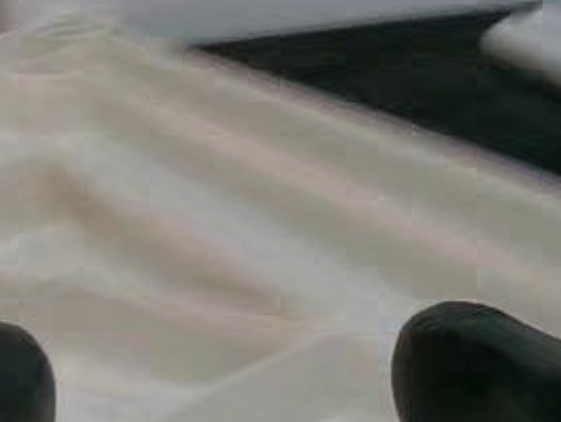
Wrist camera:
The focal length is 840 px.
<question>How far is the surface at <91, 220> from me, looking through this camera in inches?</question>
<answer>13.8</answer>
<question>How far is the surface at <142, 99> from me, looking through this camera in inches?</question>
<answer>17.4</answer>
<question>How far is the surface at <111, 281> from me, looking through this camera in inches?</question>
<answer>12.2</answer>
